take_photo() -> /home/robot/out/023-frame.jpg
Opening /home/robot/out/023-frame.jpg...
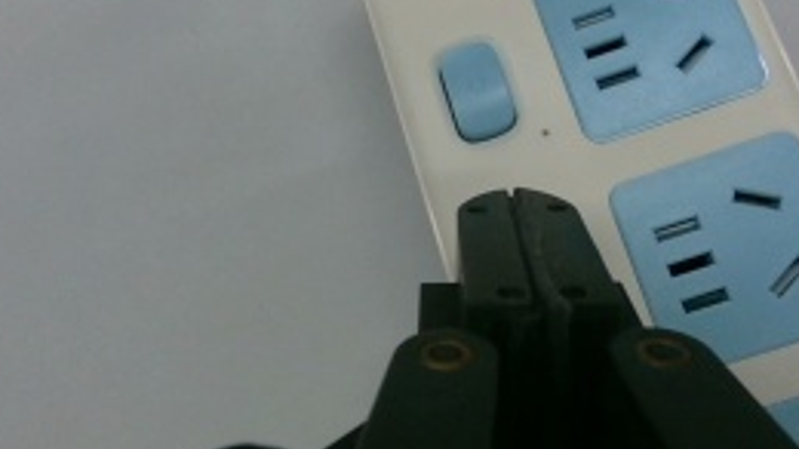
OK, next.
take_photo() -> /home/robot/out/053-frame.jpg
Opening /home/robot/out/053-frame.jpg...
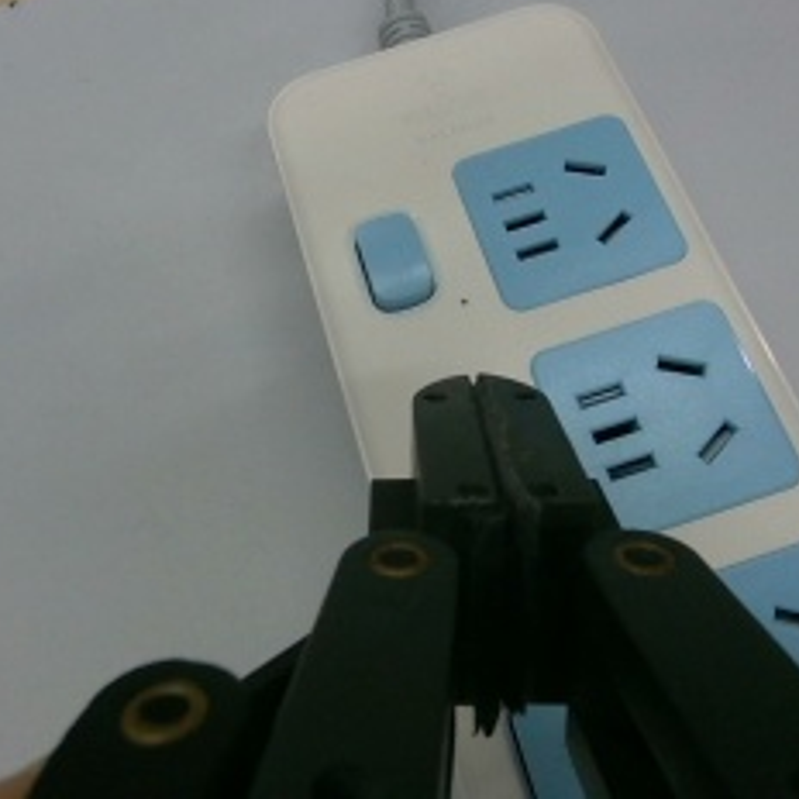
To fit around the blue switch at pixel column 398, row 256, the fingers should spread 12mm.
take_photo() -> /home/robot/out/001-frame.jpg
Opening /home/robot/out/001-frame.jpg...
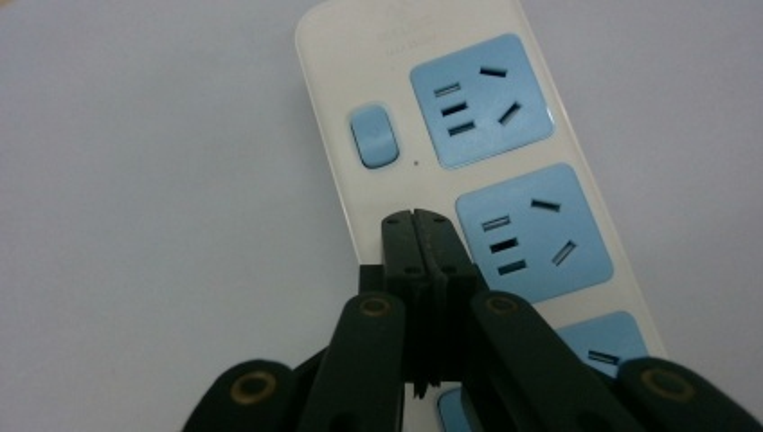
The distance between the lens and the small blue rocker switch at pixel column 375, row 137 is 116mm.
